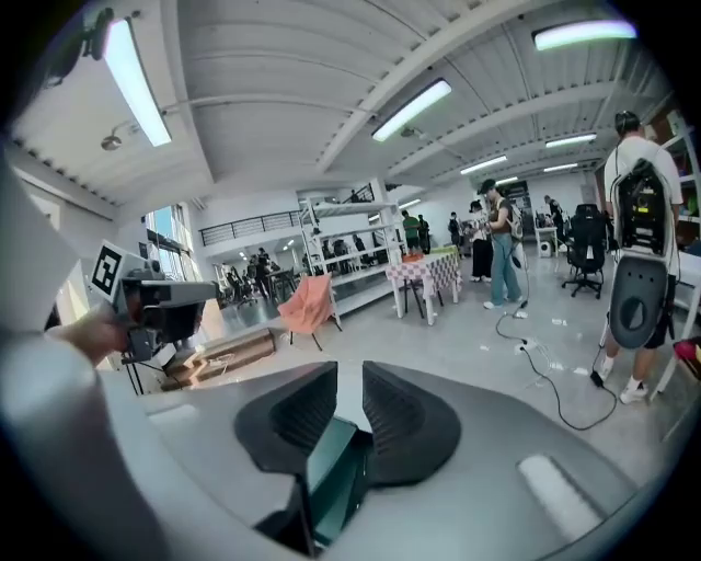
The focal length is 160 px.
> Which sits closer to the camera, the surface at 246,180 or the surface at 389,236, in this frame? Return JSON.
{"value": "surface at 246,180"}
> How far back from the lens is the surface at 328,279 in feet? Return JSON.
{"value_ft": 7}
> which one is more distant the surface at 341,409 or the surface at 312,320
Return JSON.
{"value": "surface at 312,320"}
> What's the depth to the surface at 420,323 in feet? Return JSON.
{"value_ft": 6}
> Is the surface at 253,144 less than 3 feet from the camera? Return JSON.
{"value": false}
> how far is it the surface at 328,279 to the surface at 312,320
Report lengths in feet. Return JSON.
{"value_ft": 2}
